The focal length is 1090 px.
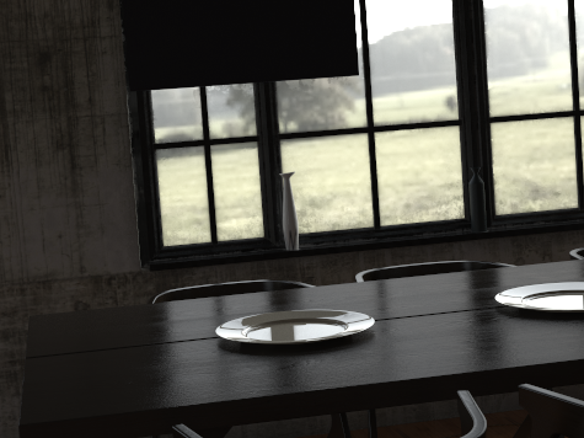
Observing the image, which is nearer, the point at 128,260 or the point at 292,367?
the point at 292,367

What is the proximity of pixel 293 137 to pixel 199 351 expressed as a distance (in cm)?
252

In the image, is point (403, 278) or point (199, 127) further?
point (199, 127)

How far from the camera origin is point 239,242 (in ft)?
19.0

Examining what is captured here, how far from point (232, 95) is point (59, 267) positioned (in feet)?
4.17

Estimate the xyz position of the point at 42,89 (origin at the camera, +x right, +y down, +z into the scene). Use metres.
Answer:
(-1.25, -0.65, 5.40)

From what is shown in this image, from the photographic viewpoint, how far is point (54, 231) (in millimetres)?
5471

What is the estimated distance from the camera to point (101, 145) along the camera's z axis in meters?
5.49

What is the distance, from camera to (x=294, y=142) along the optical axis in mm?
5810

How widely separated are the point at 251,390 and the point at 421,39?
11.2ft

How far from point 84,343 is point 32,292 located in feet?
6.24

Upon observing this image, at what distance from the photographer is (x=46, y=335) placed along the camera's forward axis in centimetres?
386

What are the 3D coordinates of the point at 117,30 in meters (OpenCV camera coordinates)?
(-0.88, -0.96, 5.46)

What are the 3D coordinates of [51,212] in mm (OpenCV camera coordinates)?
(-1220, -34, 5459)

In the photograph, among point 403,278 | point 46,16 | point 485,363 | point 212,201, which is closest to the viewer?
point 485,363

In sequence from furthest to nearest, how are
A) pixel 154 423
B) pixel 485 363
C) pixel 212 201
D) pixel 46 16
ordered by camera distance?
pixel 212 201, pixel 46 16, pixel 485 363, pixel 154 423

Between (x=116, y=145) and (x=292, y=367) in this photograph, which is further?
(x=116, y=145)

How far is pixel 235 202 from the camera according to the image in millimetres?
5768

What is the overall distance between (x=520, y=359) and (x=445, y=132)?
3044mm

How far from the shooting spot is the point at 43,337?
12.5 feet

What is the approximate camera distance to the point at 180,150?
568 centimetres

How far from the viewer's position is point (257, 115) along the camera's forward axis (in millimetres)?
5752

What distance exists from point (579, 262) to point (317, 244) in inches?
62.1
